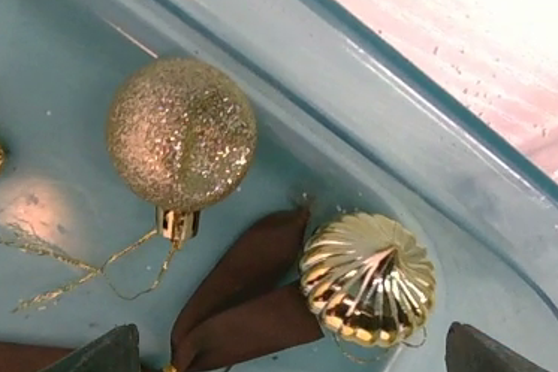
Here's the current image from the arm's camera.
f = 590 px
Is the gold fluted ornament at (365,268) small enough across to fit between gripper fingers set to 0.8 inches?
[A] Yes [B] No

B

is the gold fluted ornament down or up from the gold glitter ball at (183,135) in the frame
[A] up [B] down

B

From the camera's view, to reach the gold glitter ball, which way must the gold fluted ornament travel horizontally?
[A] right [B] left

B

